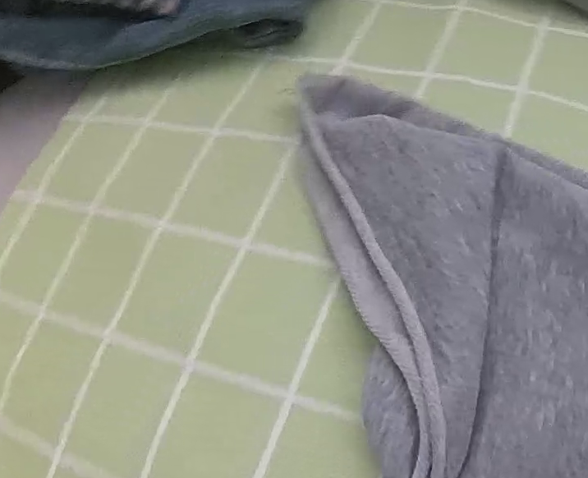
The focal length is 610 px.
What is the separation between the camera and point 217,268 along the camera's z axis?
22.3 cm

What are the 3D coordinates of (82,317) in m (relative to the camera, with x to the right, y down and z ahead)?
(-0.084, 0.027, 0.229)

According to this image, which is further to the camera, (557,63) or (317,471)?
(557,63)

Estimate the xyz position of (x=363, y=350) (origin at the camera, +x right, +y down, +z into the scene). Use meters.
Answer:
(0.021, 0.035, 0.187)

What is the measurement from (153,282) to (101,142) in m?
0.092

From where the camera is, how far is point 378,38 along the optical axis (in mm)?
271

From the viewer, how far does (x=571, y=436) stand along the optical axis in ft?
0.462

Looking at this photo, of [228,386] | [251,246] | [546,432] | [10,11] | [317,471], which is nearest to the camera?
[546,432]

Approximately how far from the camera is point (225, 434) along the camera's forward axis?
184 mm

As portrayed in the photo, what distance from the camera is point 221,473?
17.7 cm

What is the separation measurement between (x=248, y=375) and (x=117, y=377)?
51mm

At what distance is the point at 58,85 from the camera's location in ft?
1.070

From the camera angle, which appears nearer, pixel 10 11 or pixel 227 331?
pixel 227 331

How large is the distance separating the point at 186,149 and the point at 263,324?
0.096m

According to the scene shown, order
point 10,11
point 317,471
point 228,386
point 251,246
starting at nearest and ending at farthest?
point 317,471 → point 228,386 → point 251,246 → point 10,11

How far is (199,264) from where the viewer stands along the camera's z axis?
0.226m

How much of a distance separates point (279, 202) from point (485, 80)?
0.100 m

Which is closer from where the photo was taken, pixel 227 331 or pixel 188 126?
pixel 227 331

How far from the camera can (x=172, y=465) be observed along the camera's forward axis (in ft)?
0.601

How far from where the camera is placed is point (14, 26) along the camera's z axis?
0.267 metres

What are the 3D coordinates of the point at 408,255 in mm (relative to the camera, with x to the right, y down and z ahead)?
(33, 5, 176)

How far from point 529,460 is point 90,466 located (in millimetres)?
143

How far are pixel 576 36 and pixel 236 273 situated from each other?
7.13 inches
